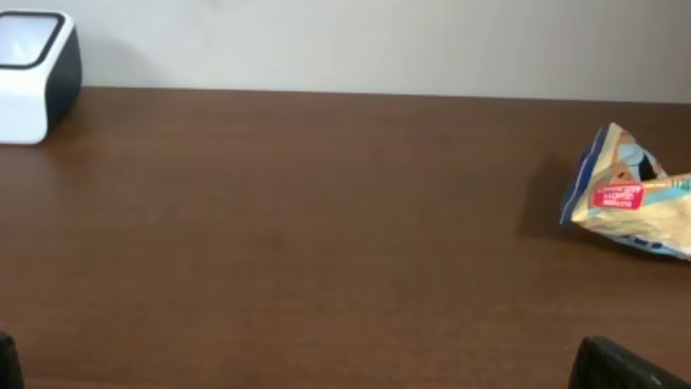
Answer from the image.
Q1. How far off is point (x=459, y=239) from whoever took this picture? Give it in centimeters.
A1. Around 41.9 cm.

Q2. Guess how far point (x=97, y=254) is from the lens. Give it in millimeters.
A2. Around 372 mm.

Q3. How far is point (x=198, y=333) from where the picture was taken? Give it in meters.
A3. Around 0.323 m.

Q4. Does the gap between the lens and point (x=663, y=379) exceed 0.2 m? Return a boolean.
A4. False

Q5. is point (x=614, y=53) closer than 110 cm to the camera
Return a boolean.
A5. True

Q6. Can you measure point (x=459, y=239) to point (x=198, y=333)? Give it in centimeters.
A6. Around 19.6 cm.

